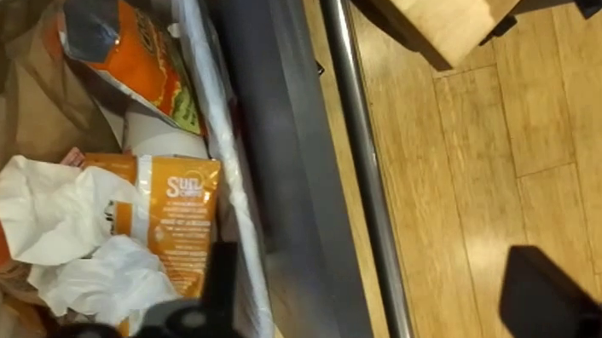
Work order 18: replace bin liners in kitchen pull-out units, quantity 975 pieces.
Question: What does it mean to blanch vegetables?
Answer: boil briefly, then chill in ice water

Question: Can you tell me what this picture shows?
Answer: It looks down on an open pull-out bin holding crumpled white paper and colorful wrappers, next to a light wooden floor.

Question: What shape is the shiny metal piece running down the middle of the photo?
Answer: It is a long, straight bar.

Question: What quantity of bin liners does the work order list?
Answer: The work order lists 975 pieces.

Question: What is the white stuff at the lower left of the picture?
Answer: crumpled tissues or paper

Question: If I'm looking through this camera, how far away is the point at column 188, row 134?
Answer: Roughly 56.7 cm.

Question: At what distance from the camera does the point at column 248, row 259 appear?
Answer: It's 53.5 cm away.

